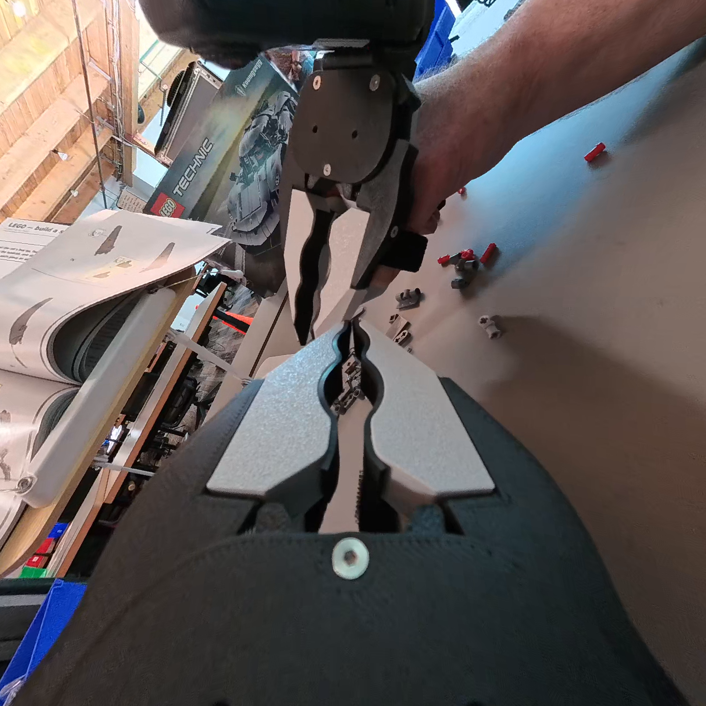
point (623, 206) distance from lens: 160 mm
point (633, 292) depth (from camera): 138 mm
point (691, 595) range from camera: 91 mm
further back: point (311, 221) or point (255, 212): point (255, 212)
depth to point (248, 272): 601 mm
Euclidean distance point (691, 595) to point (248, 272): 646 mm
